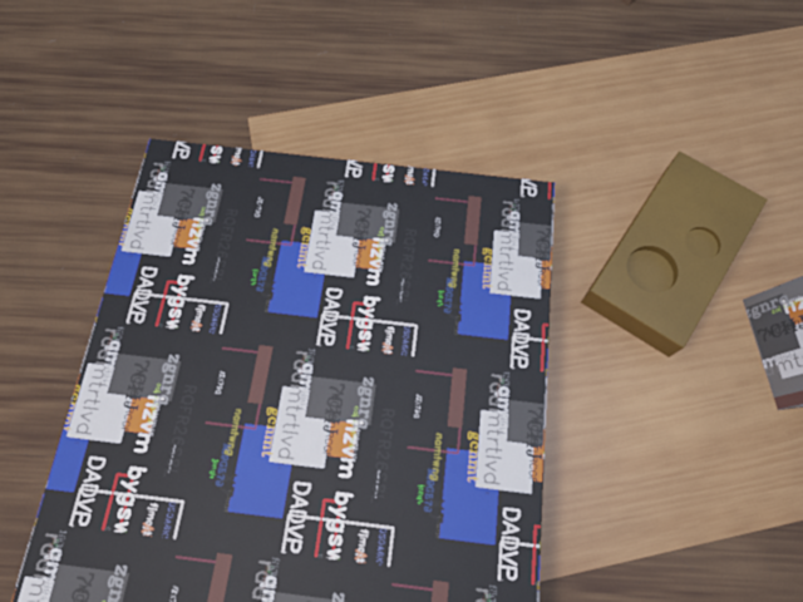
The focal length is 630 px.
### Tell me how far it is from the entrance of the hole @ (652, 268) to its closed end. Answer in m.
0.007 meters

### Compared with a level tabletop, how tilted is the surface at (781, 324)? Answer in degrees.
64 deg

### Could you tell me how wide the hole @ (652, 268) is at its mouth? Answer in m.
0.029 meters

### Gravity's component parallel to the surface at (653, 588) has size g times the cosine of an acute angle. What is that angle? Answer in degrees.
90 deg

